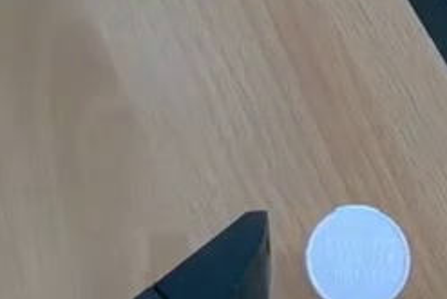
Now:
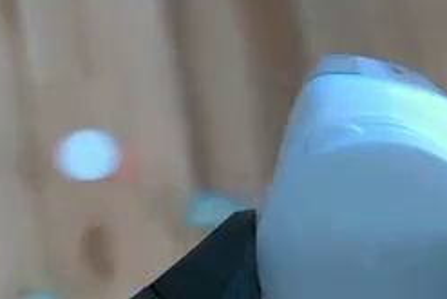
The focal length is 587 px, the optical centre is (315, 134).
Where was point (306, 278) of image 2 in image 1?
moved
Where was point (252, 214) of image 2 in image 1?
on the gripper
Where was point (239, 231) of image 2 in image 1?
on the gripper
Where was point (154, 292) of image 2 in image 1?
on the gripper
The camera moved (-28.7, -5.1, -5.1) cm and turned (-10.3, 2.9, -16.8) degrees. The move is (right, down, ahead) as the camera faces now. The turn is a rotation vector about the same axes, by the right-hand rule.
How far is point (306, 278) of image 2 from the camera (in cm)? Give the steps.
In image 1: it moved, so can't triangulate
Depth by eye ≈ 9.1 cm
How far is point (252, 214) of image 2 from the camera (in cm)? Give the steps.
In image 1: it moves with the camera, so can't triangulate
Depth by eye ≈ 10.3 cm
